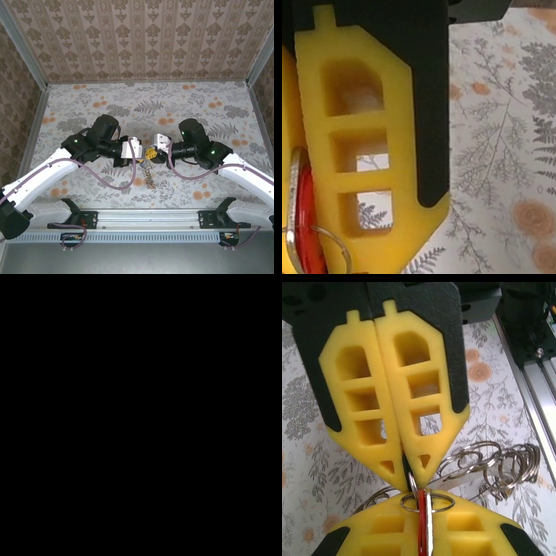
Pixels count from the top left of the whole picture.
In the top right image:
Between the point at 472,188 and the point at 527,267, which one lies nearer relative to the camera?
the point at 527,267

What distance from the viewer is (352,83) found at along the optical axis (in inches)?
3.27

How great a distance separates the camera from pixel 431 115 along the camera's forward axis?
0.08 metres

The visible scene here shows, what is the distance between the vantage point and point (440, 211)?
0.279ft

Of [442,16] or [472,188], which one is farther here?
[472,188]

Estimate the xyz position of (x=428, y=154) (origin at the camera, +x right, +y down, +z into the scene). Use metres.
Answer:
(0.002, 0.003, 0.082)

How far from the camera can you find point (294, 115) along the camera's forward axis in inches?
3.21

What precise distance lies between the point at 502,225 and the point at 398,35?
0.35 meters

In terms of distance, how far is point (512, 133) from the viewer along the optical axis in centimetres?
49.3

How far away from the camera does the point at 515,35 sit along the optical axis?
627 millimetres

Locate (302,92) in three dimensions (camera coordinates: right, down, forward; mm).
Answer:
(-21, -8, 78)

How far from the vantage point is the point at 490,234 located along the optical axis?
1.305 ft

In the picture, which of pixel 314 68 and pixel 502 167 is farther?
pixel 502 167

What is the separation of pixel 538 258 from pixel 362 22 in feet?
1.16

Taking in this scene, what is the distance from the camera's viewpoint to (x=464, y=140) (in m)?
0.47

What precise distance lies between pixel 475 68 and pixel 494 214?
21.1cm
